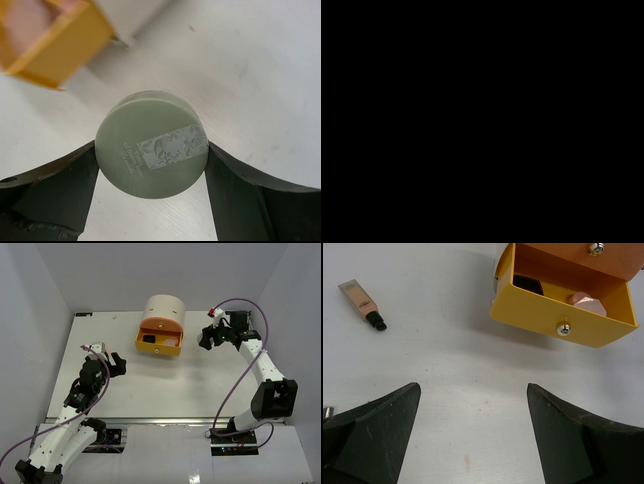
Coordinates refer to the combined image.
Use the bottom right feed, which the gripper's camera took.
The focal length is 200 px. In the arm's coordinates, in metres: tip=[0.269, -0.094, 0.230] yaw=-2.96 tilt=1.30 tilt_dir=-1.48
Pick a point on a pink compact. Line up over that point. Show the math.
Pink compact: at (586, 302)
Where the gripper would land: (438, 421)
Offset right in the picture ≈ 0.213 m
Offset up in the picture ≈ 0.187 m
Picture right, in the arm's axes = (cos(yaw), sin(yaw)) = (cos(-2.96), sin(-2.96)) = (-0.984, -0.181)
Picture up, in the arm's axes = (-sin(yaw), cos(yaw)) = (0.181, -0.984)
Move = offset right × picture right + offset up × picture up = 0.213 × (-0.984, -0.181) + 0.187 × (0.181, -0.984) = (-0.176, -0.223) m
New position = tip + move = (0.269, -0.094) + (-0.176, -0.223) = (0.093, -0.317) m
Distance to move = √((-0.176)² + (-0.223)²) = 0.284 m
Lined up before the move (within 0.02 m)? 0.284 ≥ 0.02, so no
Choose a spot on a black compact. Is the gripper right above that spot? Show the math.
Black compact: at (528, 284)
Where the gripper would land: (438, 421)
Offset right in the picture ≈ 0.120 m
Offset up in the picture ≈ 0.221 m
Picture right, in the arm's axes = (cos(yaw), sin(yaw)) = (cos(-2.96), sin(-2.96)) = (-0.984, -0.181)
Picture up, in the arm's axes = (-sin(yaw), cos(yaw)) = (0.181, -0.984)
Move = offset right × picture right + offset up × picture up = 0.120 × (-0.984, -0.181) + 0.221 × (0.181, -0.984) = (-0.078, -0.239) m
New position = tip + move = (0.269, -0.094) + (-0.078, -0.239) = (0.191, -0.333) m
Distance to move = √((-0.078)² + (-0.239)²) = 0.251 m
Lined up (within 0.02 m)? 0.251 ≥ 0.02, so no
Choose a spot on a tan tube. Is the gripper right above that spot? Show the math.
Tan tube: at (362, 304)
Where the gripper would land: (438, 421)
Offset right in the picture ≈ -0.151 m
Offset up in the picture ≈ 0.184 m
Picture right, in the arm's axes = (cos(yaw), sin(yaw)) = (cos(-2.96), sin(-2.96)) = (-0.984, -0.181)
Picture up, in the arm's axes = (-sin(yaw), cos(yaw)) = (0.181, -0.984)
Move = offset right × picture right + offset up × picture up = -0.151 × (-0.984, -0.181) + 0.184 × (0.181, -0.984) = (0.182, -0.154) m
New position = tip + move = (0.269, -0.094) + (0.182, -0.154) = (0.451, -0.248) m
Distance to move = √(0.182² + (-0.154)²) = 0.238 m
Lined up (within 0.02 m)? 0.238 ≥ 0.02, so no
